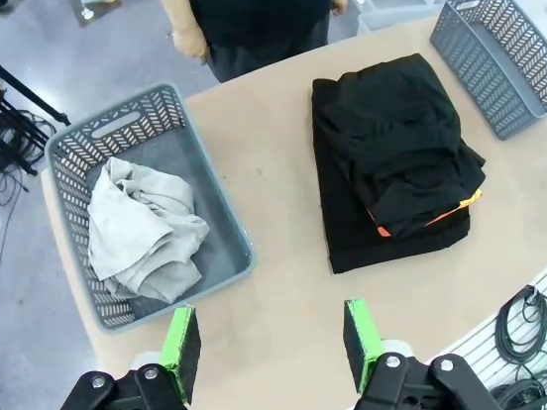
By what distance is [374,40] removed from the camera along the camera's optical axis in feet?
2.205

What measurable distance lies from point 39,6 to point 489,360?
115.28 inches

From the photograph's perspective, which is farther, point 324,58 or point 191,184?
point 324,58

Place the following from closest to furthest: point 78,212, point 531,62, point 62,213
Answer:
point 62,213 → point 78,212 → point 531,62

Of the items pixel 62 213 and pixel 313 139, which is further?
pixel 313 139

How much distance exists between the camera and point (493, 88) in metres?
0.569

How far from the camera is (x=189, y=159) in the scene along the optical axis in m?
0.585

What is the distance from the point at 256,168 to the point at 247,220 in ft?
0.288

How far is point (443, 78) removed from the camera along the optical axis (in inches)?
25.74

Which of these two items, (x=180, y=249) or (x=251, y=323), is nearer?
(x=180, y=249)

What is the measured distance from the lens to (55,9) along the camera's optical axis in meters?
1.791

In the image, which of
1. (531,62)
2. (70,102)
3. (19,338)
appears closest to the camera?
(531,62)

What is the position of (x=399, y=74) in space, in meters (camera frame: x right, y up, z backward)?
(0.196, 0.202, -0.509)

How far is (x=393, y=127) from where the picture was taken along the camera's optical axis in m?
0.497

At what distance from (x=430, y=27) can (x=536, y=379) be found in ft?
2.829

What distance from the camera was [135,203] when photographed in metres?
0.469

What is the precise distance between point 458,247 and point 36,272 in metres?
1.628

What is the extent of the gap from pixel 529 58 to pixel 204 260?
32.34 inches

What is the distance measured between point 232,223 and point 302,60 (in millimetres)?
354

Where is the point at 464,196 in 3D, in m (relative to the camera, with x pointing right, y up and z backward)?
(0.284, 0.013, -0.483)

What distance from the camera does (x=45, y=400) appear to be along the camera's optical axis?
1.209 m

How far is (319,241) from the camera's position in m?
0.561

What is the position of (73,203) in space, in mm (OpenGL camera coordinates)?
(-299, 3, -481)
